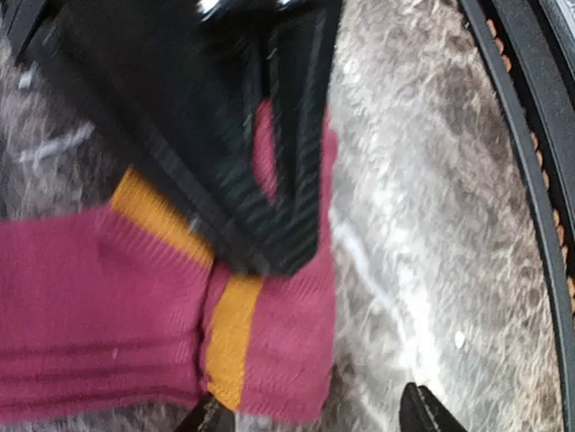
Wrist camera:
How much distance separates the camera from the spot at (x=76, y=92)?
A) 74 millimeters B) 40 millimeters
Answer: A) 74 millimeters
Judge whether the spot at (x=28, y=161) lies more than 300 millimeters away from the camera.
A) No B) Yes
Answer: A) No
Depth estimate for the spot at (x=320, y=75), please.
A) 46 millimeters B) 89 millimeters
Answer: B) 89 millimeters
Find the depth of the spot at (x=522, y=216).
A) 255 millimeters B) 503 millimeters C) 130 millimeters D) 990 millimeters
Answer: C) 130 millimeters
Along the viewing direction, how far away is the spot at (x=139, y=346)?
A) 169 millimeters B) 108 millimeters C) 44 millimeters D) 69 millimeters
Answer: B) 108 millimeters
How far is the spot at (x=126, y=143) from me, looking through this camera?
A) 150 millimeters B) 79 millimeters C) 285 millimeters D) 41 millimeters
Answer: B) 79 millimeters
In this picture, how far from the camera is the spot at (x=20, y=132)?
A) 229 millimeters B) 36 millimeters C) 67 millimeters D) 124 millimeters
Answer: D) 124 millimeters
